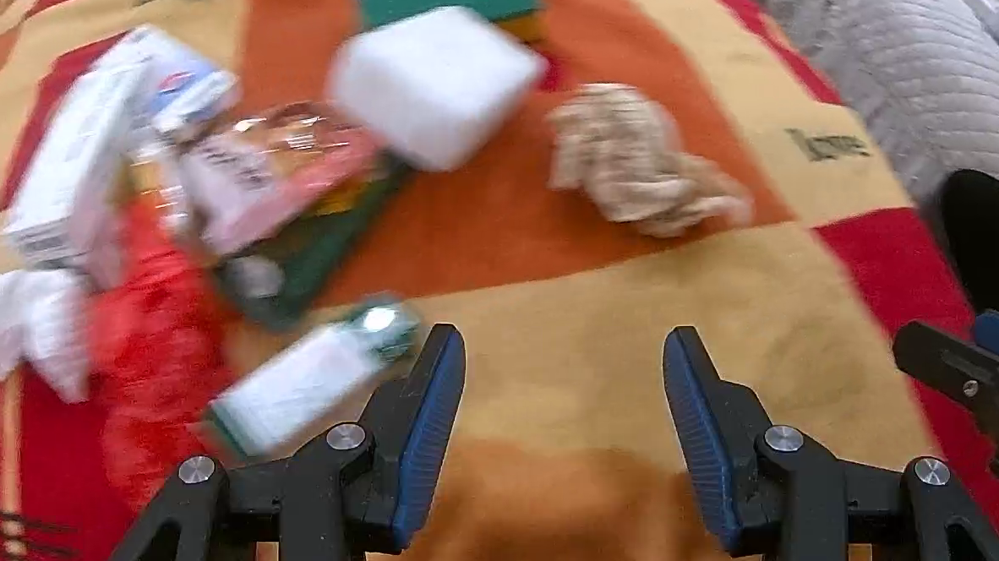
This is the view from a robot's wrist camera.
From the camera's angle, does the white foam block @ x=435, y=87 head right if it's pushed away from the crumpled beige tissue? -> no
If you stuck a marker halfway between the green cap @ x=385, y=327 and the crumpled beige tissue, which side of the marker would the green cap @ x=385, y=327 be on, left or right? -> left
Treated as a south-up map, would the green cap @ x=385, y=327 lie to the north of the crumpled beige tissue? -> yes
